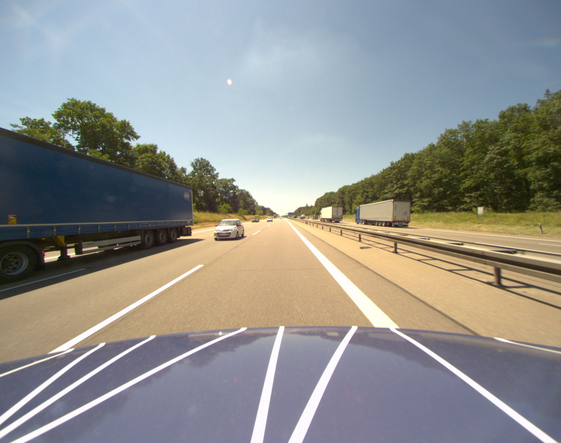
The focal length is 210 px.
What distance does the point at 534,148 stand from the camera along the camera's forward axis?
2962cm

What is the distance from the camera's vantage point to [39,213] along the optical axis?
6293 mm

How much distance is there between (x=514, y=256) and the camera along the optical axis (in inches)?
339

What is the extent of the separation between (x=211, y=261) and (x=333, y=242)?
7.29 metres

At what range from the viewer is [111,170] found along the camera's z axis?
355 inches

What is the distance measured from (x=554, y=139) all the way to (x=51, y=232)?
51808mm

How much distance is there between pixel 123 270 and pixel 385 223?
34.1m

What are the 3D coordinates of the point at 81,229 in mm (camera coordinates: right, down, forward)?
(-6973, 276, 7604)

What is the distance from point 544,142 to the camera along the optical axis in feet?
96.9

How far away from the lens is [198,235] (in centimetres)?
2068

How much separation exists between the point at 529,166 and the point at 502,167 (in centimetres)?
410

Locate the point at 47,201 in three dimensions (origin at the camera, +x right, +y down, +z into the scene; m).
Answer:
(-7.02, -0.60, 6.53)

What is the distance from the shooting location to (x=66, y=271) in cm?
750

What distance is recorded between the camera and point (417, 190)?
6960 cm

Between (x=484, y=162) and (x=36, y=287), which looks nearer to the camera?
(x=36, y=287)

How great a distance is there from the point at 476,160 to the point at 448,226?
1173 inches

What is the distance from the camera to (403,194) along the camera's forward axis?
7120 centimetres

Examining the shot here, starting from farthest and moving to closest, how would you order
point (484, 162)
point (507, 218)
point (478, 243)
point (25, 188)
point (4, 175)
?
point (484, 162), point (507, 218), point (478, 243), point (25, 188), point (4, 175)

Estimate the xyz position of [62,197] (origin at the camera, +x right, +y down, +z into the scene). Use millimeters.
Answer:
(-7014, -778, 6948)

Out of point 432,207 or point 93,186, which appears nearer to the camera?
point 93,186

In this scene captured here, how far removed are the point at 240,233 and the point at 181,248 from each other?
456 cm

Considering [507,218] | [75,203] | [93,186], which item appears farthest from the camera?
[507,218]

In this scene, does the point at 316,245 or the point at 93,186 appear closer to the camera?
the point at 93,186
